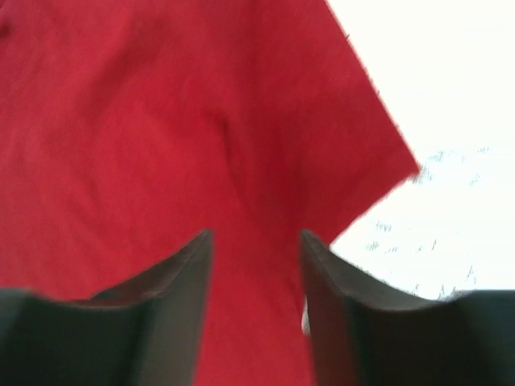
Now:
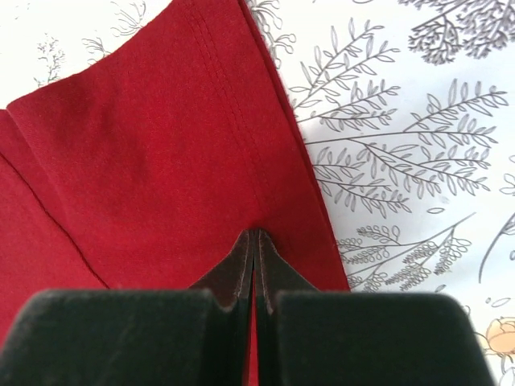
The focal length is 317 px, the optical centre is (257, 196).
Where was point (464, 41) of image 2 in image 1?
out of view
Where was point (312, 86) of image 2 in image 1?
out of view
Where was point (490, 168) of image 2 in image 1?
out of view
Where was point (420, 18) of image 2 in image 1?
out of view
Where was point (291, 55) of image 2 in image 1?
out of view
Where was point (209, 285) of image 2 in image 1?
on the gripper
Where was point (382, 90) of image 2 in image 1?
out of view
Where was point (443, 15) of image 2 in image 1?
out of view
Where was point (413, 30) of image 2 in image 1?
out of view
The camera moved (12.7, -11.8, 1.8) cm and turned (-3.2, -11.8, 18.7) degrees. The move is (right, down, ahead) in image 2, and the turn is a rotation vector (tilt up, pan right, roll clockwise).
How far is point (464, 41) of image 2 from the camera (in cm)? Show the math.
Same point in image 1: out of view, so can't triangulate
Depth ~ 10.6 cm
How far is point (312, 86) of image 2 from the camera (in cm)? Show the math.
Same point in image 1: out of view, so can't triangulate
Depth ~ 12.5 cm
